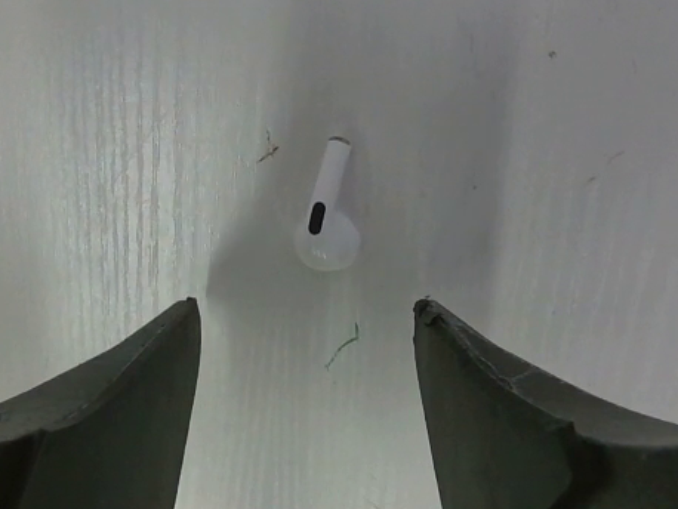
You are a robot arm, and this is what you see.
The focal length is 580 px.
Distance, the surface at (x=202, y=85) to the surface at (x=329, y=462)? No need to be exact. -> 12 centimetres
Say which is more distant from the camera: the surface at (x=632, y=113) or the surface at (x=82, y=382). -> the surface at (x=632, y=113)
Taking depth into account, what's the distance between the surface at (x=82, y=382) and the surface at (x=632, y=113)? No need to be exact. -> 13 centimetres
How far does the surface at (x=242, y=287) lie from the point of view of this shot? No need to be exact. -> 16 centimetres
Could you estimate how far the surface at (x=391, y=185) is from the camera? No need to be exact. -> 15 centimetres
